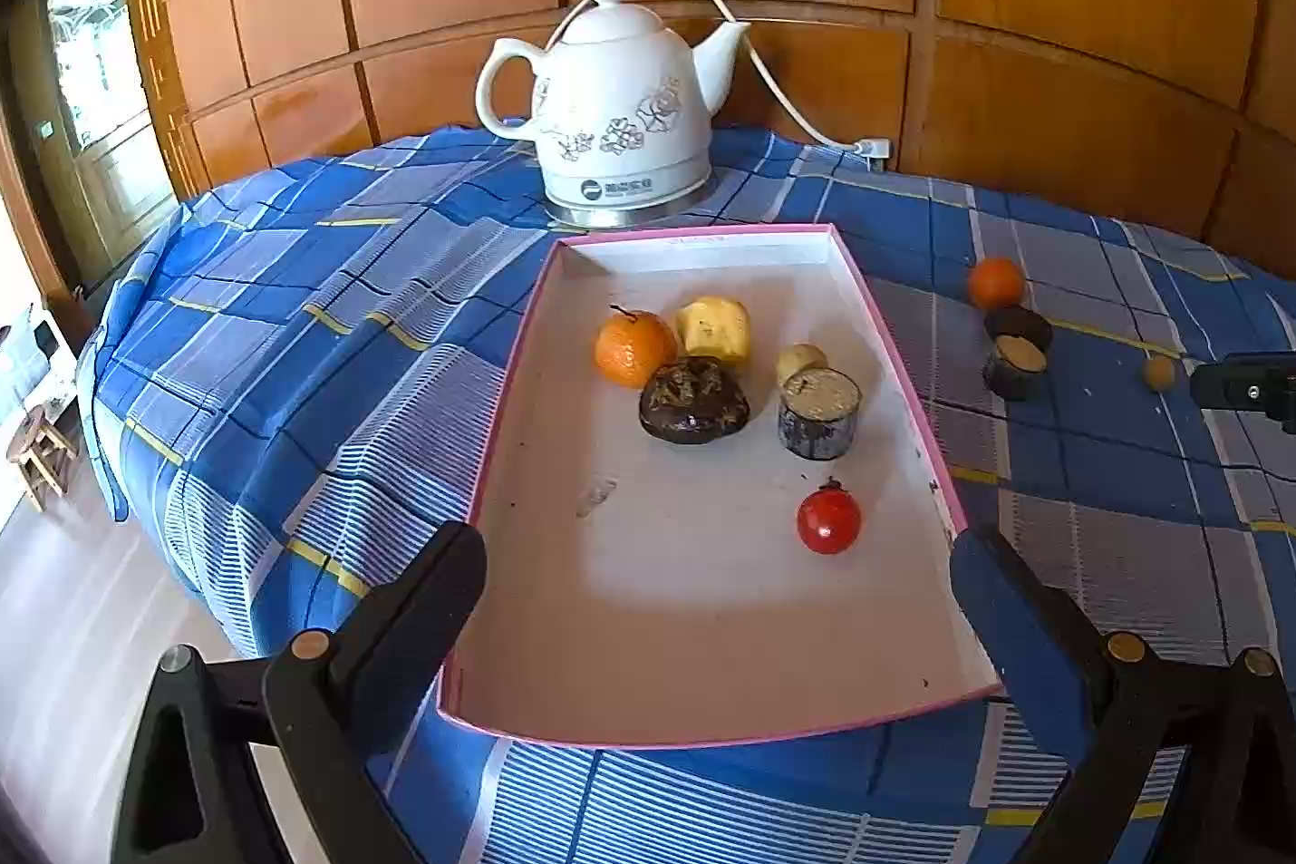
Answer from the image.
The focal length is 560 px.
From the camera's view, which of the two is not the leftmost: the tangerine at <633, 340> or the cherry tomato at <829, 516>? The cherry tomato.
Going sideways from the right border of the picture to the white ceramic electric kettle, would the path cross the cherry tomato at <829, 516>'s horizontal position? Yes.
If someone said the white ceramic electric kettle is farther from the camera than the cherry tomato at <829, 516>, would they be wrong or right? Right.
